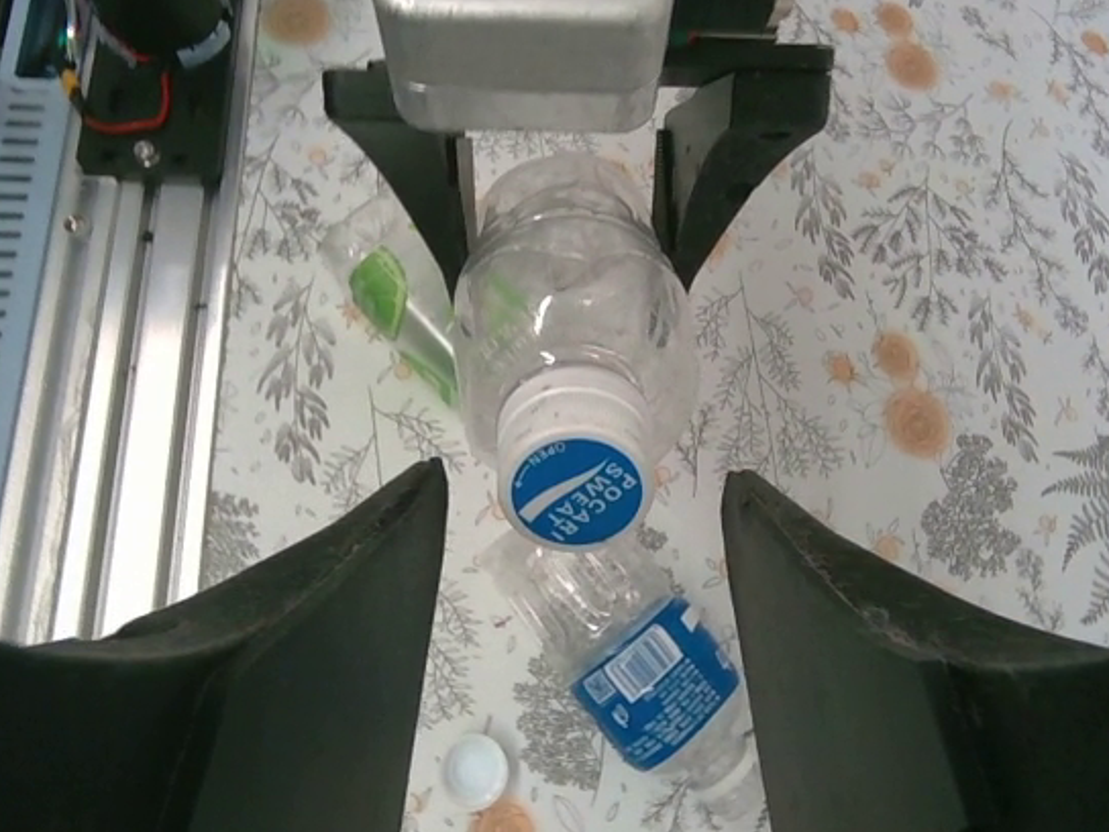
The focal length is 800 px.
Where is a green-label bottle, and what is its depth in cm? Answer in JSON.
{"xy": [390, 296], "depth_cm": 37.1}
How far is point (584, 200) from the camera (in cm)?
21.5
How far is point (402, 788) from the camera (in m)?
0.117
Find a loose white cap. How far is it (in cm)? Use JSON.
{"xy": [476, 769], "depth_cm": 36.3}
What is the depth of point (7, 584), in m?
0.353
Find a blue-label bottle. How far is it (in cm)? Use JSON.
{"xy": [655, 678], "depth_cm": 33.1}
